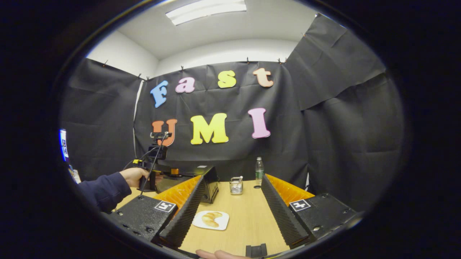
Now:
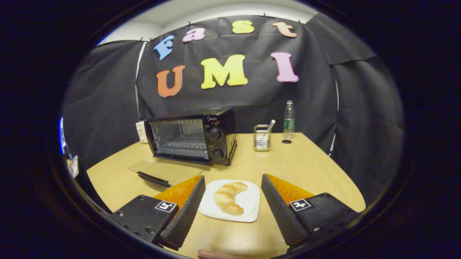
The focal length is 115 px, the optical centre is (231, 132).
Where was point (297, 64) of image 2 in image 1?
[271, 117]
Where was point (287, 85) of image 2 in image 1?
[261, 140]
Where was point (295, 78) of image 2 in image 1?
[267, 133]
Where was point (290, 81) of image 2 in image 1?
[263, 137]
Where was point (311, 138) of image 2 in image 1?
[285, 179]
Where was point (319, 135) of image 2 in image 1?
[292, 175]
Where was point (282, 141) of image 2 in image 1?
[254, 186]
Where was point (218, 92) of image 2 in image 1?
[204, 148]
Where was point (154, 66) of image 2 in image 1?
[150, 113]
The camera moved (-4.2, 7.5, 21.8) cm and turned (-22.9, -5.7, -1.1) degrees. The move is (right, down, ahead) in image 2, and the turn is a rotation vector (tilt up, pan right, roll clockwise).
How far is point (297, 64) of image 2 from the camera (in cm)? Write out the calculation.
In image 1: (271, 117)
Lens distortion: too large to triangulate
Depth: about 60.5 cm
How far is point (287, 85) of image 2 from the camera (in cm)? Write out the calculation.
In image 1: (261, 140)
Lens distortion: too large to triangulate
Depth: about 68.1 cm
